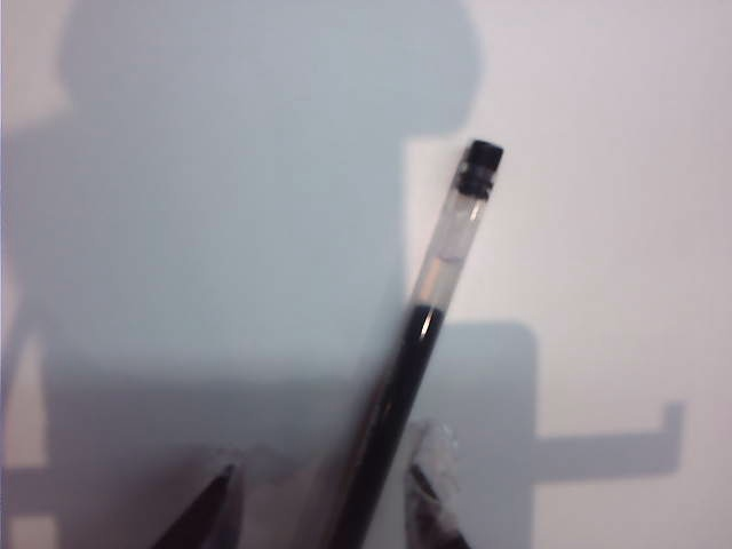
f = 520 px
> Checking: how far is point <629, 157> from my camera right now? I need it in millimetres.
roughly 120 millimetres
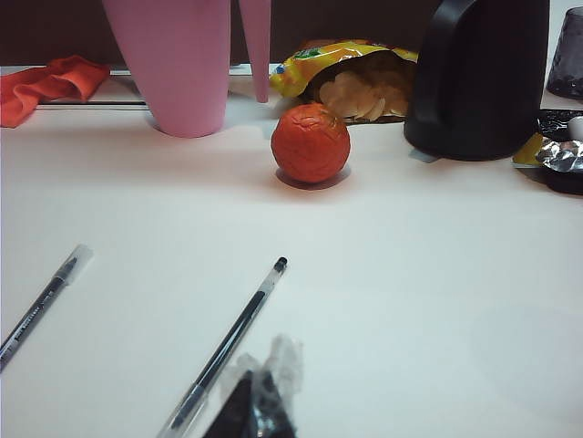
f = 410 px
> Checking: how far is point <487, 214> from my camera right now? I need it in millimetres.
roughly 351 millimetres
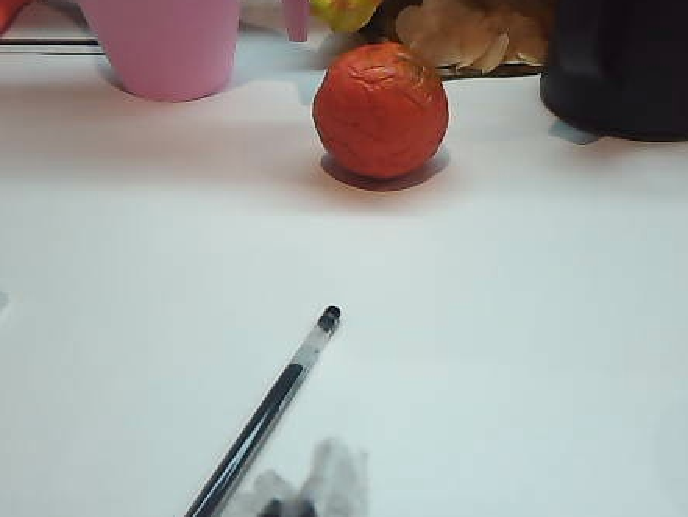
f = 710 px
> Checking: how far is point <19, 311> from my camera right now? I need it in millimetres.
roughly 327 millimetres
